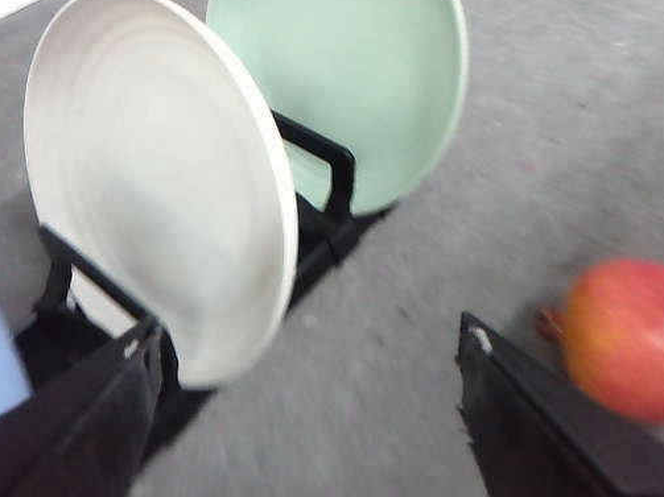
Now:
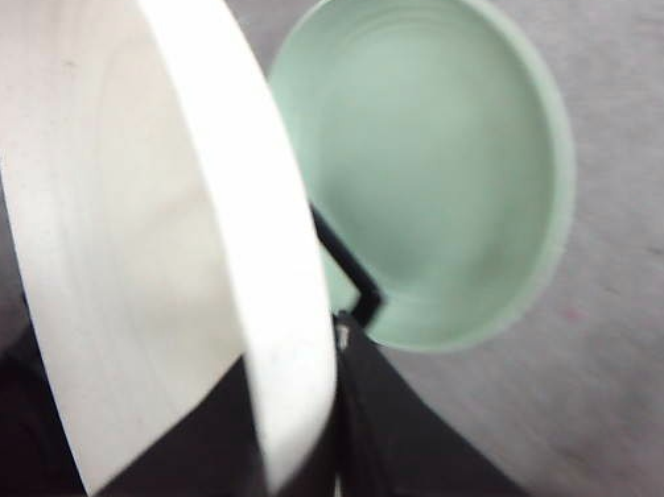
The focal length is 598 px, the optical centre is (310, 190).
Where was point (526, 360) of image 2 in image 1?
[500, 209]
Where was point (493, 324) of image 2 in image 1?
[449, 138]
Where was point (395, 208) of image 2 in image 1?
[343, 100]
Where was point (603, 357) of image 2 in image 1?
[565, 189]
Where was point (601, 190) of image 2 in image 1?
[518, 76]
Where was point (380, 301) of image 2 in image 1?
[352, 161]
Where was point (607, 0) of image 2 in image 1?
out of view
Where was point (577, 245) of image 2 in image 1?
[513, 119]
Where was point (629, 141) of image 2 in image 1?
[528, 38]
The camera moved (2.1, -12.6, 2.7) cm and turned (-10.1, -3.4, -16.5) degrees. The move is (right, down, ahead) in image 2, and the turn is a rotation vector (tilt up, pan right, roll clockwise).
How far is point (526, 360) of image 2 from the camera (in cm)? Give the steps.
In image 1: (500, 209)
Lens distortion: small
Without the rotation = (500, 209) rotated by (10.1, 3.4, 16.5) degrees = (541, 164)
Shift in y = 164 - 360 = -196 px
Pixels from centre = 164 - 190 = -26 px
Depth = (focal length * move down - pixels from centre * move ahead) / shift = (598 * (-12.6) - (-26) * 2.7) / (-196) = (-7534.8 - (-70.2)) / (-196) = -7464.6 / (-196) = 38.1 cm
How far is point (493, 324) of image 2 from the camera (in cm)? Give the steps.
In image 1: (449, 138)
Lens distortion: small
Without the rotation = (449, 138) rotated by (10.1, 3.4, 16.5) degrees = (516, 78)
Shift in y = 78 - 324 = -246 px
Pixels from centre = 78 - 190 = -112 px
Depth = (focal length * move down - pixels from centre * move ahead) / shift = (598 * (-12.6) - (-112) * 2.7) / (-246) = (-7534.8 - (-302.4)) / (-246) = -7232.4 / (-246) = 29.4 cm
